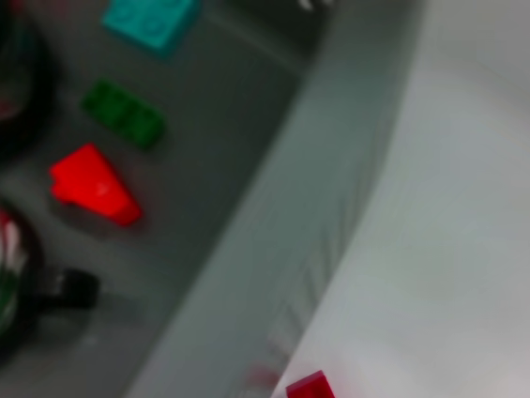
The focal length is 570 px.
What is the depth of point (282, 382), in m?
0.21
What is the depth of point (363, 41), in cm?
7.0
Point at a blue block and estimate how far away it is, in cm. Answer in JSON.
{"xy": [156, 23], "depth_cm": 24.7}
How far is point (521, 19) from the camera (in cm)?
24.8
